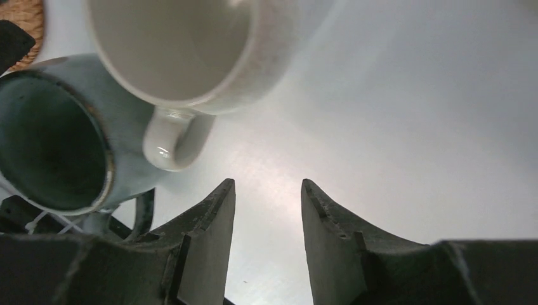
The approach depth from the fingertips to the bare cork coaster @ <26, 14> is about 5.3 inches.
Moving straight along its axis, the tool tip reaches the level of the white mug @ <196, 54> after 3.7 inches.
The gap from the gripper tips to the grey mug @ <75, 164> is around 5.4 inches.
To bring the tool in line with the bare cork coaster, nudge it left.
